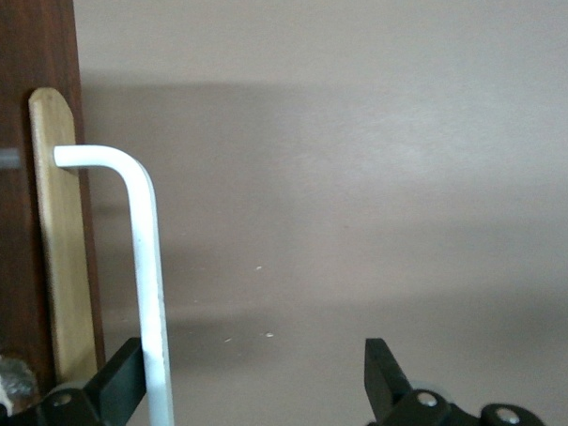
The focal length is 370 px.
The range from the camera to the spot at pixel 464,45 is 29 cm.
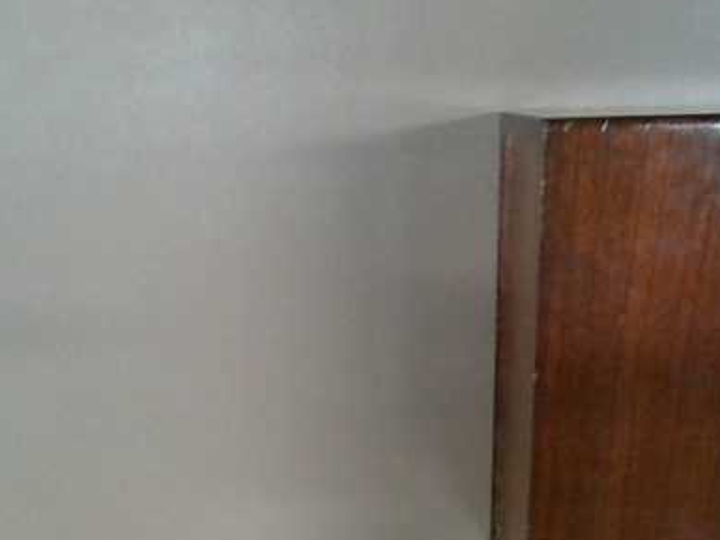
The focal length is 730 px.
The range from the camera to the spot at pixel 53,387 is 59 cm.
